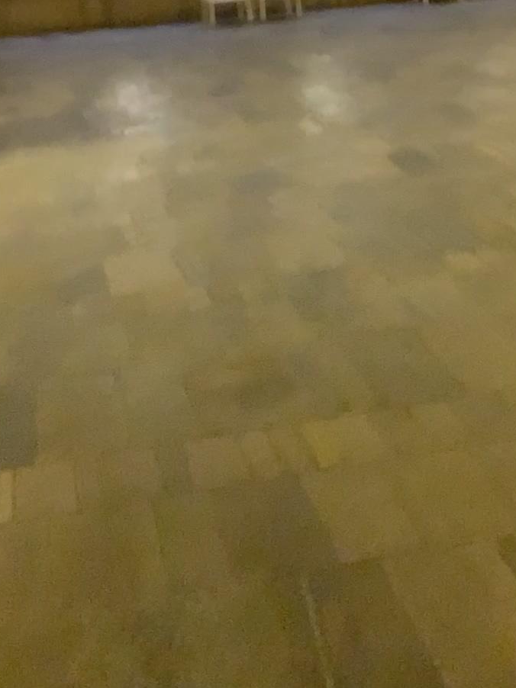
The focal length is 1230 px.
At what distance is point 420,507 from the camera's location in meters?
2.91

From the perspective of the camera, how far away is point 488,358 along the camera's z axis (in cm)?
375

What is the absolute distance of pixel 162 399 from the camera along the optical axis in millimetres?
3637

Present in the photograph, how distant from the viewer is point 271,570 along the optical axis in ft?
8.86

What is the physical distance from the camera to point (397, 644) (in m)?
2.41

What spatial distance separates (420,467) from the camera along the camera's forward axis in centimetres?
310
